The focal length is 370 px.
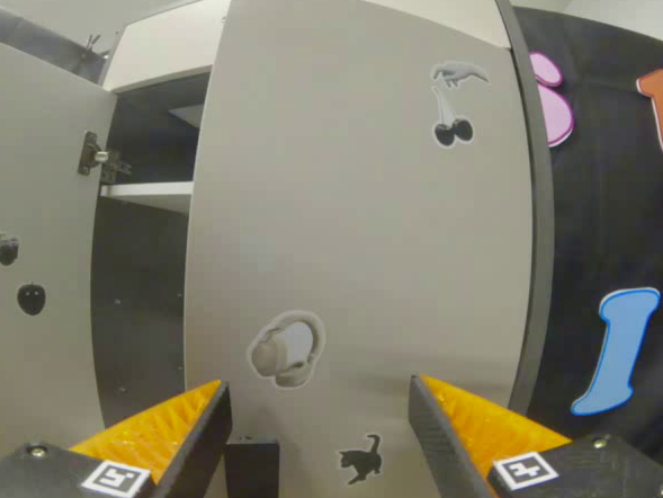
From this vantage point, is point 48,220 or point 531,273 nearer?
point 531,273

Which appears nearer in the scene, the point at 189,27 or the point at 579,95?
the point at 189,27

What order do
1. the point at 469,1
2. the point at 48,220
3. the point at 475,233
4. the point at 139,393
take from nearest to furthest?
the point at 475,233
the point at 469,1
the point at 48,220
the point at 139,393

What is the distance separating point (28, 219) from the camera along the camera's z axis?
12.64 inches

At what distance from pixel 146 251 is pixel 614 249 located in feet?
2.792

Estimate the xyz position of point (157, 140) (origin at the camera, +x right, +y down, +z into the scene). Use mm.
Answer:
(-293, -206, 532)

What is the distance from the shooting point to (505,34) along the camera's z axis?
0.278 m

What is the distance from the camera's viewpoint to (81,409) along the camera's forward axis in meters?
0.400

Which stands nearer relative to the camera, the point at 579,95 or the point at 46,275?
the point at 46,275

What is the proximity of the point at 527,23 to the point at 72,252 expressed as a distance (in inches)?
39.06

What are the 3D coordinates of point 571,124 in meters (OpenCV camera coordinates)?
(0.469, -0.265, 0.552)

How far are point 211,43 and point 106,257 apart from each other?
0.373 m

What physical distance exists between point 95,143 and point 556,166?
76.8cm

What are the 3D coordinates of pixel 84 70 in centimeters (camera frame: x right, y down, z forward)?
(-66.4, -54.4, 69.8)

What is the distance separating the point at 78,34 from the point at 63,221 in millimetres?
1458

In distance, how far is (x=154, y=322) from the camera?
0.581 metres

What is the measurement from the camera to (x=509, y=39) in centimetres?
26.8

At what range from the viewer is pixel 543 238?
0.255 metres

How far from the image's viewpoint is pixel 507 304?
24.8 cm

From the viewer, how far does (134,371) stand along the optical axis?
1.724 feet

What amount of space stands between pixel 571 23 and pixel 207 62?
800mm

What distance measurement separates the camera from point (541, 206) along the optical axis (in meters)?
0.256

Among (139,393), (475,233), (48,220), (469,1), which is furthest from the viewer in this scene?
(139,393)
